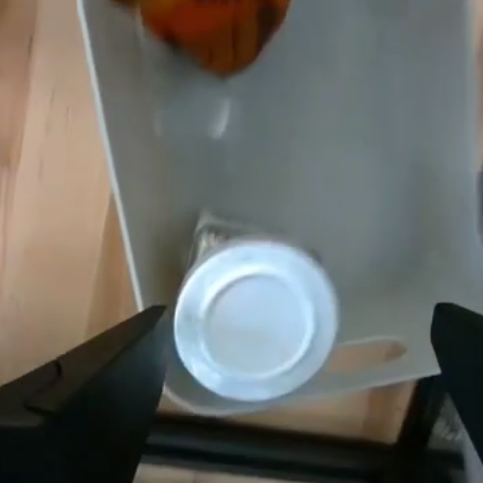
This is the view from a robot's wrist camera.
The white-lidded jar - right of the hand or not? Return a boolean.
False
Checking: how far is the white-lidded jar from my camera right now?
Looks like 10.3 centimeters.
